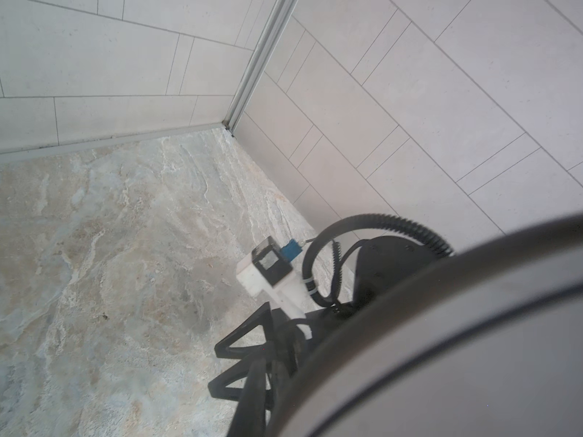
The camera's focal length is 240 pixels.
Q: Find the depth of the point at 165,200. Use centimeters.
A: Its depth is about 46 cm.
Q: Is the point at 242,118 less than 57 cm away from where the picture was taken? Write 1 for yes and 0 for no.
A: 0
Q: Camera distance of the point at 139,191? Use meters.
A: Looks like 0.44 m.
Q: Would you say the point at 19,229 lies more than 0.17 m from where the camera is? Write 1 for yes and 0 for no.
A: 1
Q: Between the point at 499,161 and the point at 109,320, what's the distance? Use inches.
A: Around 30 in, point to point.
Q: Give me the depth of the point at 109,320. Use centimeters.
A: Somewhere near 30 cm.
